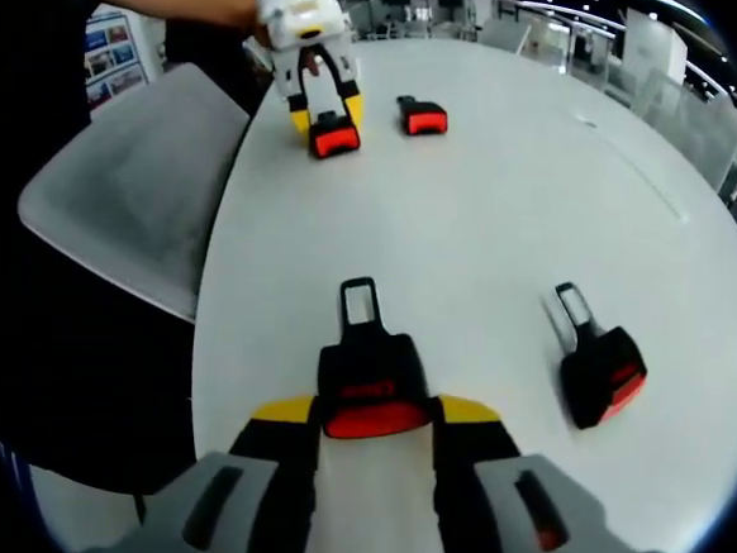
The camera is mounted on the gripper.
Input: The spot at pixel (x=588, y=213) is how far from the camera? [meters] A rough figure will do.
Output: roughly 0.18m
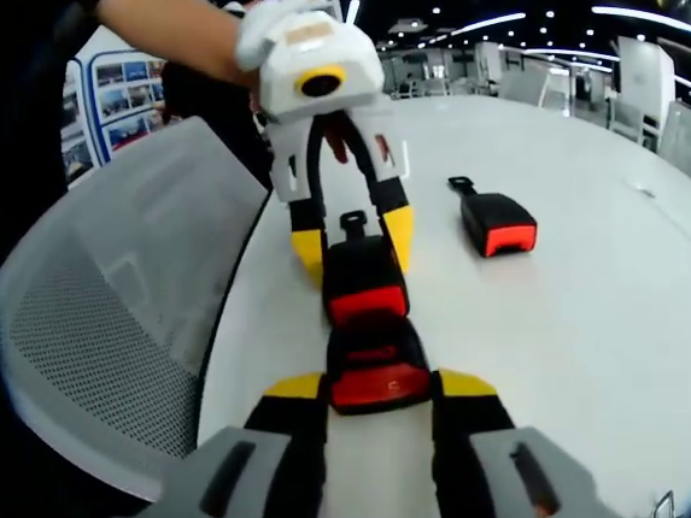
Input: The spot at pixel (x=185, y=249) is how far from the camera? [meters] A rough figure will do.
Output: roughly 0.22m
